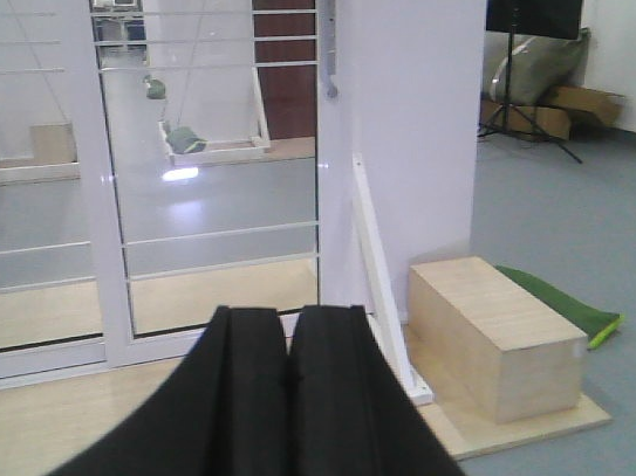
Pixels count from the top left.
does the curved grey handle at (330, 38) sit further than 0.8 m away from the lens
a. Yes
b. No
a
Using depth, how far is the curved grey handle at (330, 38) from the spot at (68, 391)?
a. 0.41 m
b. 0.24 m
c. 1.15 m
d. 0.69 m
c
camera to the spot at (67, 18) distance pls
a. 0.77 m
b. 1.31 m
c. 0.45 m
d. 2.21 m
b
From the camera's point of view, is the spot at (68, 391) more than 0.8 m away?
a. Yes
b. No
a
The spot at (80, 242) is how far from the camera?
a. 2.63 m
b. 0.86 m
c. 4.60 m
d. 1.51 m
d
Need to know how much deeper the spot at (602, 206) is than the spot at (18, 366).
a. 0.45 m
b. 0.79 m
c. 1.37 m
c
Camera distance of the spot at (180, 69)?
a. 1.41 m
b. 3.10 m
a
